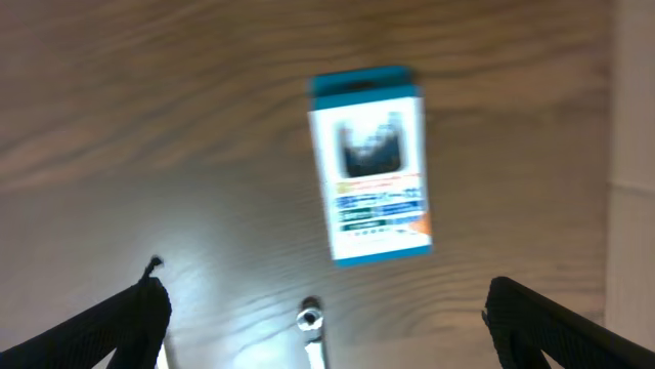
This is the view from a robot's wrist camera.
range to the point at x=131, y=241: 27 centimeters.
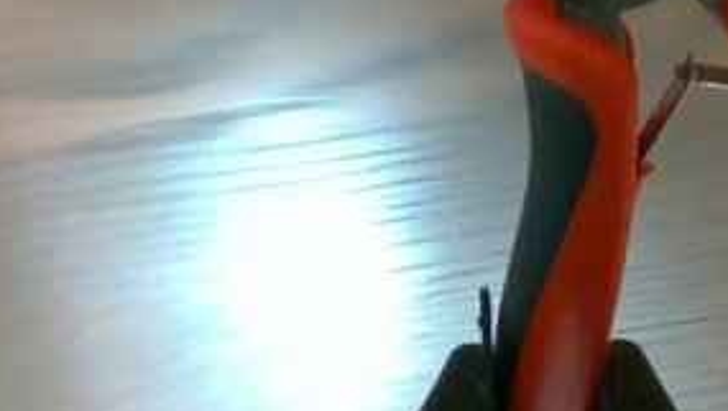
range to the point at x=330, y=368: 24 centimeters.
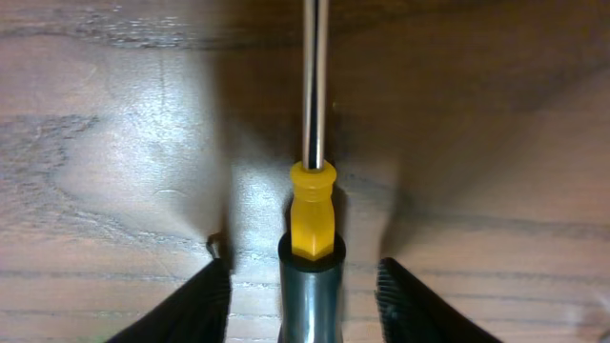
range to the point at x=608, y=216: 10 centimeters.
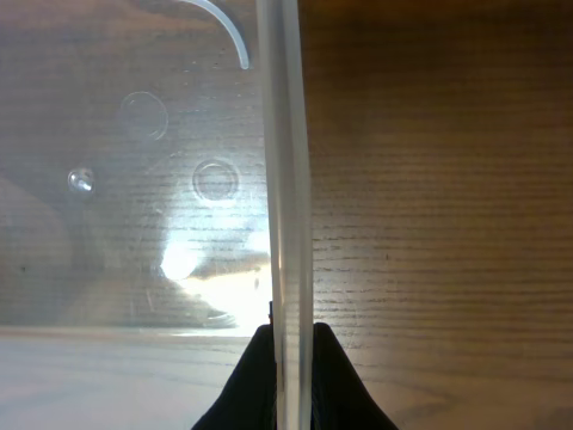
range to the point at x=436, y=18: 14 centimeters.
